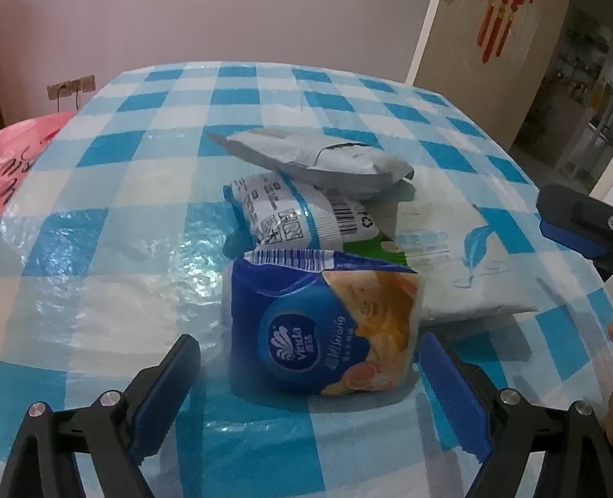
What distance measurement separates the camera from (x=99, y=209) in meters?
0.17

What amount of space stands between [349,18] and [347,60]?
0.23 metres

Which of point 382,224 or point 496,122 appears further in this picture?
point 496,122

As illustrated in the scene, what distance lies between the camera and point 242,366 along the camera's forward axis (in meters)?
0.11

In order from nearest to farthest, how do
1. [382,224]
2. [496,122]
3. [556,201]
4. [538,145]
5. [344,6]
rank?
[556,201]
[382,224]
[344,6]
[496,122]
[538,145]

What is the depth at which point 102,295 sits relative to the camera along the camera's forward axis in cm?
12.8

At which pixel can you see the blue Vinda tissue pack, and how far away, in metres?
(321, 321), 0.104 metres

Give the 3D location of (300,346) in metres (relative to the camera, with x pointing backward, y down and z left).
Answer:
(-0.104, 0.036, 0.002)

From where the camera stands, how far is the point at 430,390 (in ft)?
0.41

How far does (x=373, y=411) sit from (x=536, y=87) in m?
2.04

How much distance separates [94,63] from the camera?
39.51 inches

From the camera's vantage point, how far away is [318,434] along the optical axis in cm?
10.5

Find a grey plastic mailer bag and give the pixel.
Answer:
(314, 162)

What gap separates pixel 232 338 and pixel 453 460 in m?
0.12

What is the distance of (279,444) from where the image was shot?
0.10 m

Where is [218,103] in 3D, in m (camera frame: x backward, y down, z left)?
(-0.293, -0.163, 0.098)

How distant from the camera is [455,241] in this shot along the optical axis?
153 mm

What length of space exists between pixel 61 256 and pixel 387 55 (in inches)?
62.16

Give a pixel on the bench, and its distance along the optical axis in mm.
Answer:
(87, 239), 148 mm

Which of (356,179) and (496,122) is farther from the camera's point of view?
(496,122)

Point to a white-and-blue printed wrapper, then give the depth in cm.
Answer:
[287, 210], 13.0 cm
